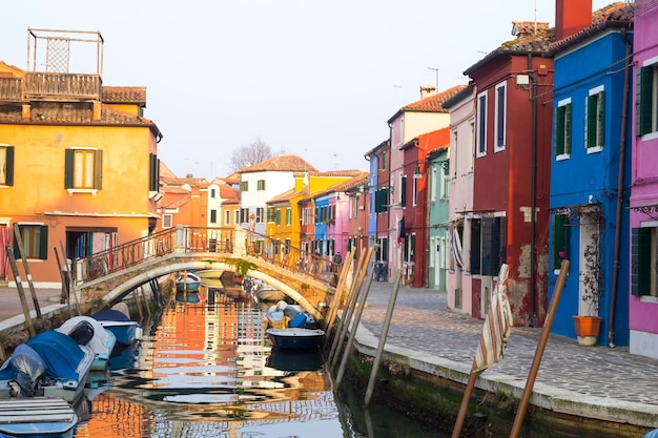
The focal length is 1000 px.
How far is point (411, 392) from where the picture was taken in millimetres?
14914

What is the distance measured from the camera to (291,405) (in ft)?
57.2

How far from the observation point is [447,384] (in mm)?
13586

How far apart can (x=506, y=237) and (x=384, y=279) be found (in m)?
27.5

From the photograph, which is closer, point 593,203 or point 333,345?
point 593,203

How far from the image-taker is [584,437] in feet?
33.4

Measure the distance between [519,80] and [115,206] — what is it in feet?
63.1

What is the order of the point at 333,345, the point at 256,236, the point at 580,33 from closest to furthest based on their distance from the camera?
the point at 580,33, the point at 333,345, the point at 256,236

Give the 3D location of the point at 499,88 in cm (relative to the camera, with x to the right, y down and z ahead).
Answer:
(373, -285, 2197)

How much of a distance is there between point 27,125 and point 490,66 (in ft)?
63.7

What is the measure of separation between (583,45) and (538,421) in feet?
32.1

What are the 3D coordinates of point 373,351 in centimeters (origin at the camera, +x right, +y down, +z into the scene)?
(78, 230, 1747)

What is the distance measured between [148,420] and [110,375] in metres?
5.62

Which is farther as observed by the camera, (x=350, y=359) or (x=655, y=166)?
(x=350, y=359)

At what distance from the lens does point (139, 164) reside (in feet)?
119

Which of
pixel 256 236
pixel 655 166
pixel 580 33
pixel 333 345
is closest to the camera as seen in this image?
pixel 655 166

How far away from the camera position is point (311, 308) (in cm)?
2795

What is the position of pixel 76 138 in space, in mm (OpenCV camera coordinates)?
(-8986, -2877, 35719)

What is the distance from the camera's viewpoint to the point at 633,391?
11.6 meters

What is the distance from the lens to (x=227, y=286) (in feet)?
199

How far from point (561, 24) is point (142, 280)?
13955 mm

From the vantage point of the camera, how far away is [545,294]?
2075 cm
